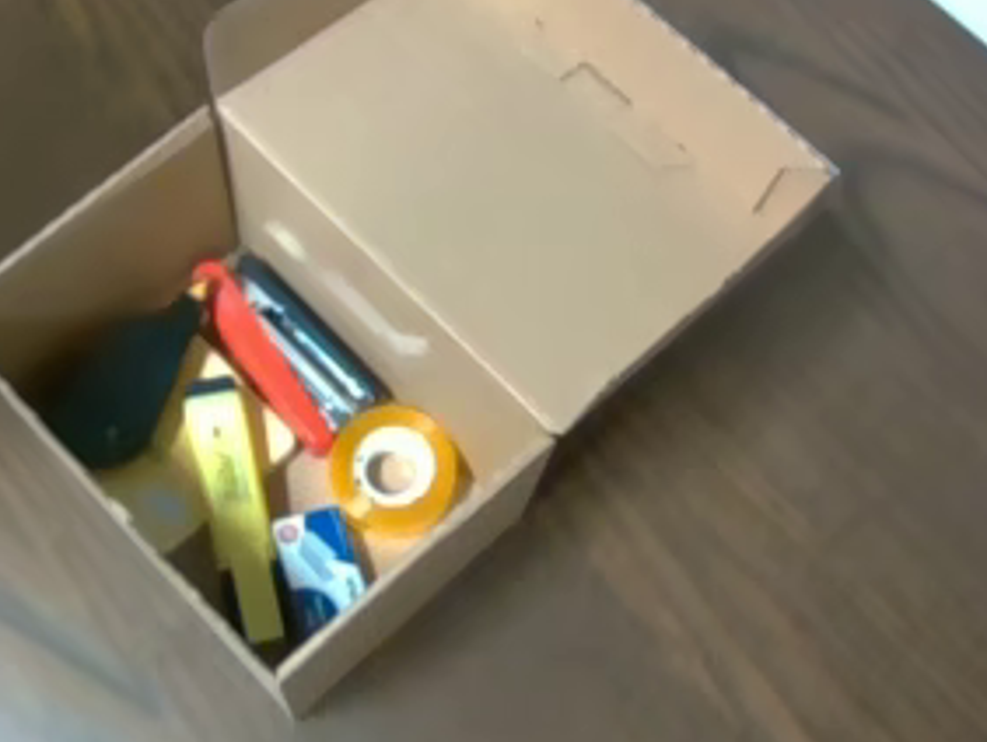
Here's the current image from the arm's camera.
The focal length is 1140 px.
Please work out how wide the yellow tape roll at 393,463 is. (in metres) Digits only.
0.054
